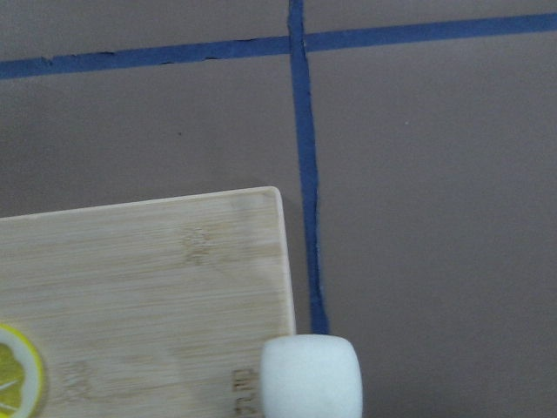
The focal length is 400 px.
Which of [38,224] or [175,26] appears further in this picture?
[175,26]

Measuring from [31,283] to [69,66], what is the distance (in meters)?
0.117

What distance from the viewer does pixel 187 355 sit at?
0.199 m

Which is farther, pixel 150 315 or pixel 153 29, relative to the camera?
pixel 153 29

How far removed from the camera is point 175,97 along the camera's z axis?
22.0cm

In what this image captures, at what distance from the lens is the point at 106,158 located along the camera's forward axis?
0.218 meters

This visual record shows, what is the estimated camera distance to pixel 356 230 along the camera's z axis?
0.717ft

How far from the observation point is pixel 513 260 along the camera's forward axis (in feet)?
0.723

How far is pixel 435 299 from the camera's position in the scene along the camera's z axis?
21.8 cm

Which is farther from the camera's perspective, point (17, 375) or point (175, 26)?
point (175, 26)

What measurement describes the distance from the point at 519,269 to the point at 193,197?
179mm

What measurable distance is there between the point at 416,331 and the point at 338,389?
0.092 meters

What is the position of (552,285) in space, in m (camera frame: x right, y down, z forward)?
(0.150, 0.041, 0.220)

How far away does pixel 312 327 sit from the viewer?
0.703 feet

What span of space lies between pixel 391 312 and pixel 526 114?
13.3cm

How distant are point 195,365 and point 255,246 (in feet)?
0.213

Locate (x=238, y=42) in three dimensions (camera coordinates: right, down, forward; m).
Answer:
(-0.022, -0.093, 0.222)

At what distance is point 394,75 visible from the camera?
223 millimetres

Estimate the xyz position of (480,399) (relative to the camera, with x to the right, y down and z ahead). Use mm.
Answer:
(108, 101, 216)

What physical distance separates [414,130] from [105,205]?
0.172 m

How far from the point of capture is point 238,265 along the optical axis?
0.201 m
